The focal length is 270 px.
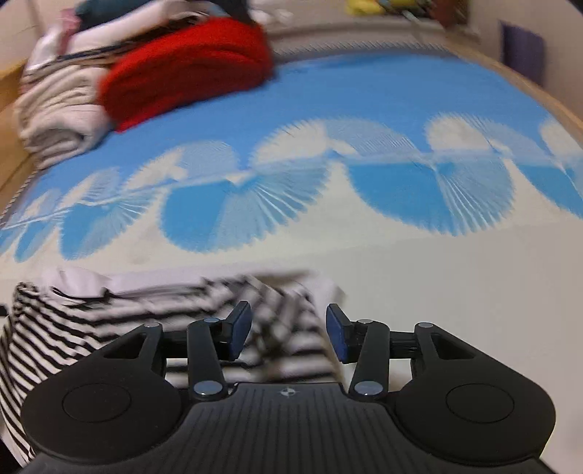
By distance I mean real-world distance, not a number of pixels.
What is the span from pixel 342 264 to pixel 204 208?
227 mm

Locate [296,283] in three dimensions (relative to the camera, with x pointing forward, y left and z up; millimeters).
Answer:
(284, -6, -39)

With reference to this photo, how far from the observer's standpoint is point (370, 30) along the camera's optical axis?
924mm

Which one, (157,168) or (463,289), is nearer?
(463,289)

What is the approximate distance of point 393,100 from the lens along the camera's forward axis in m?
0.538

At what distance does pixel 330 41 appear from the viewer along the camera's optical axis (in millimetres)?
991

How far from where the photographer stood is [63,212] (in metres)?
0.533

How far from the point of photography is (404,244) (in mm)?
291

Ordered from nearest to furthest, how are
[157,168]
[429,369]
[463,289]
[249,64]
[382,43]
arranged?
[429,369] → [463,289] → [157,168] → [249,64] → [382,43]

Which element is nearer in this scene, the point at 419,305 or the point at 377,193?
the point at 419,305

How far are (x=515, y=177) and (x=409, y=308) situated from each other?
318mm

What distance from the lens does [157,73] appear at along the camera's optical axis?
63.9 centimetres

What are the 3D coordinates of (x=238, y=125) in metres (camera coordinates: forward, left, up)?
(0.577, 0.120, 0.275)

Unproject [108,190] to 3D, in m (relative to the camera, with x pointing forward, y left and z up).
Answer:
(0.525, 0.422, 0.128)

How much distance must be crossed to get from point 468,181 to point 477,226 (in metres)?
0.093

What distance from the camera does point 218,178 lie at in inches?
17.50

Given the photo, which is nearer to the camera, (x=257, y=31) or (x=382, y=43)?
(x=257, y=31)

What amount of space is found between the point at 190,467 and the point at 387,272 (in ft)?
0.883

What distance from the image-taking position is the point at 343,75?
0.695 meters

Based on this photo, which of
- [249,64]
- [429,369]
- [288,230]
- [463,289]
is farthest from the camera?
[249,64]

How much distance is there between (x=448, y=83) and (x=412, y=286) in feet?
2.259

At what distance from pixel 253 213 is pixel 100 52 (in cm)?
95.4

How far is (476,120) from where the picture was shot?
0.444 meters
